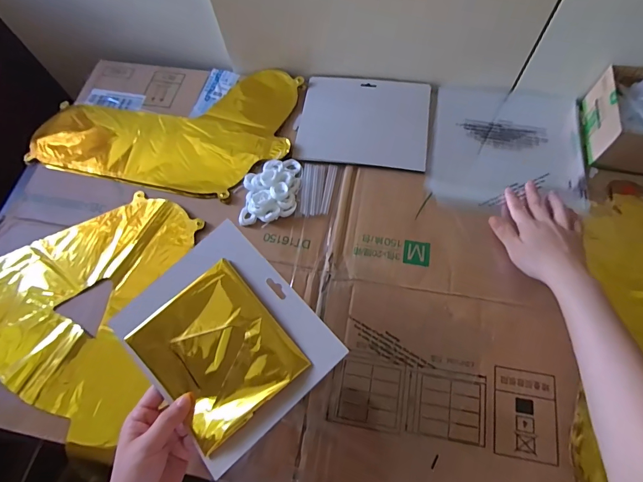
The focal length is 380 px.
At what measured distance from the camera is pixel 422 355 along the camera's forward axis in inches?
17.58

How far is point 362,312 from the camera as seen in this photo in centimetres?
46.7

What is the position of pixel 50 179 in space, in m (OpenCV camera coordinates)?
(-0.417, -0.095, 0.583)

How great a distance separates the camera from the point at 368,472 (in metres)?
0.41

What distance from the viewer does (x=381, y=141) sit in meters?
0.56

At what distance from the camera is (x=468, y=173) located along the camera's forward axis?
0.54 m

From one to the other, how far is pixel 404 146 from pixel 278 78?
0.785ft

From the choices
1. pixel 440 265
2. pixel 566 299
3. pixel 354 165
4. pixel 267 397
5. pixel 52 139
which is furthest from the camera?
pixel 52 139

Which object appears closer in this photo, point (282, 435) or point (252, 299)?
point (252, 299)

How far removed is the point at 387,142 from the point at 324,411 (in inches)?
14.76

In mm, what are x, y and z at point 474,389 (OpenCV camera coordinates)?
(173, 169, 429)

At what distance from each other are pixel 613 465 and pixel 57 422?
575 millimetres

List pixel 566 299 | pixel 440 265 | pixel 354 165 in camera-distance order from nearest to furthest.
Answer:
pixel 566 299
pixel 440 265
pixel 354 165

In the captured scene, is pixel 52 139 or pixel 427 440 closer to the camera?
pixel 427 440

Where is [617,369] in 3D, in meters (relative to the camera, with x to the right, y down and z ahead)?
(0.274, 0.119, 0.350)

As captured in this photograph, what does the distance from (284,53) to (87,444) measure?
0.61 metres

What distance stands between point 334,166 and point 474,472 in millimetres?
411

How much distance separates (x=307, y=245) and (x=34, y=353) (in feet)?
1.19

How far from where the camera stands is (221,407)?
36.1cm

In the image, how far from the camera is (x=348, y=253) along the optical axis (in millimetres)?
498

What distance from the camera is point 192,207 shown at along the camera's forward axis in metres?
0.53

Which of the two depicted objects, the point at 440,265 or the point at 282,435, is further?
the point at 440,265

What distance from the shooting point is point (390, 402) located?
1.408 feet
